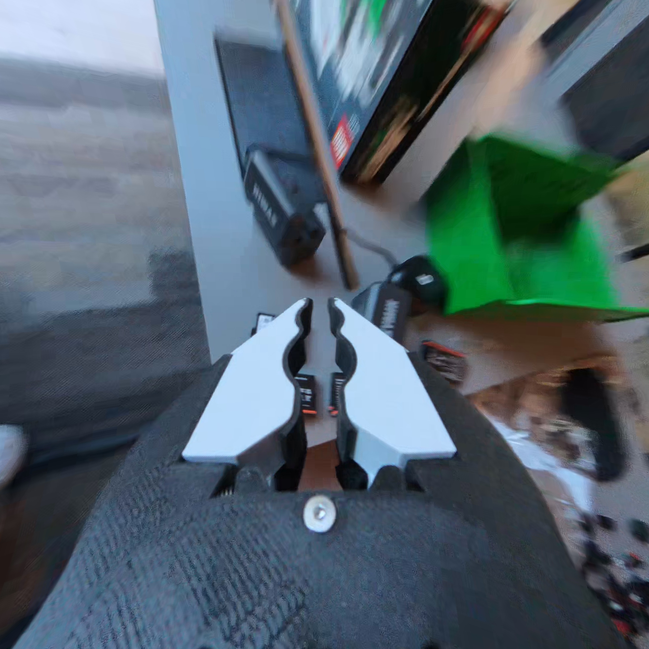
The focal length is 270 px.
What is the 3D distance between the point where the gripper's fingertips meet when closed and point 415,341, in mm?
222

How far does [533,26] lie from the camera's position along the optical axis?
2.28m

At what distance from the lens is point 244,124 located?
1.104 feet

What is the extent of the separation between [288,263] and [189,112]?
0.21m

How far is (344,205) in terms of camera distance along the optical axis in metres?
0.36

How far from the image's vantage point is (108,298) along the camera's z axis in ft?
2.96

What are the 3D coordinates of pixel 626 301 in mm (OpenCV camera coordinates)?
(557, -43, 501)

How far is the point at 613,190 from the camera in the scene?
208.6cm

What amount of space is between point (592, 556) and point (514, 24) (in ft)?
3.49

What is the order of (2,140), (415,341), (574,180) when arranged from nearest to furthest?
1. (415,341)
2. (574,180)
3. (2,140)

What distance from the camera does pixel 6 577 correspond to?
673mm

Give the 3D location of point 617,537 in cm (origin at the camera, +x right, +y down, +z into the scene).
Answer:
(49.4, 36.0, 46.0)

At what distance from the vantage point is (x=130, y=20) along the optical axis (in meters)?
1.17

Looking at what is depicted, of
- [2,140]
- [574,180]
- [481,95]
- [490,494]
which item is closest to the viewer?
[490,494]

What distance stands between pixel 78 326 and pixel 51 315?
82 millimetres

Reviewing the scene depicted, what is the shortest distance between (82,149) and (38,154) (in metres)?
0.13

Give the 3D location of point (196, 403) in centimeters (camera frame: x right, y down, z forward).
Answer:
(-3.6, 2.2, 7.7)

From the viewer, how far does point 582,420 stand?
1.607 ft

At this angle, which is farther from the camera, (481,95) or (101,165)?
(101,165)

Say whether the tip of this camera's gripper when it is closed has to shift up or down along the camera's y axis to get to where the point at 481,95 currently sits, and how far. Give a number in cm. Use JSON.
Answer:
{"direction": "up", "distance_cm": 41.8}

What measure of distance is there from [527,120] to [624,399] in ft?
1.93

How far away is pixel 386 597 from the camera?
4.1 cm

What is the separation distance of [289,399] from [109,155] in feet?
4.54

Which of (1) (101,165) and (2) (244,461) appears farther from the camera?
(1) (101,165)

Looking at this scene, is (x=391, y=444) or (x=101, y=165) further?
(x=101, y=165)

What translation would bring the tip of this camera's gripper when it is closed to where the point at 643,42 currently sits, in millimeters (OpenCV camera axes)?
(777, -672, 509)

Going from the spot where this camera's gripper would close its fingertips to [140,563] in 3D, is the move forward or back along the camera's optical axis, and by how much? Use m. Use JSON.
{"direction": "back", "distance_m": 0.109}
